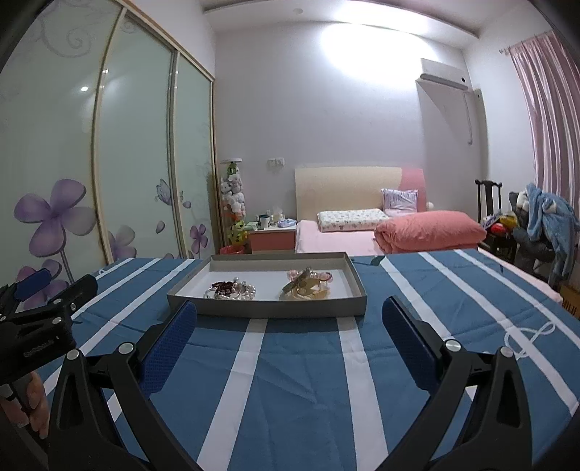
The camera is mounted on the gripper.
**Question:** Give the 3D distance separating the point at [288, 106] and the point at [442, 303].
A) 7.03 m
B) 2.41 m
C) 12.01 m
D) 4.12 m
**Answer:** B

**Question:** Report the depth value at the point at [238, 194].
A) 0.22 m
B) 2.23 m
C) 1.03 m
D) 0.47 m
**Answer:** B

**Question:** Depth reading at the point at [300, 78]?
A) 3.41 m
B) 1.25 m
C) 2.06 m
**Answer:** C

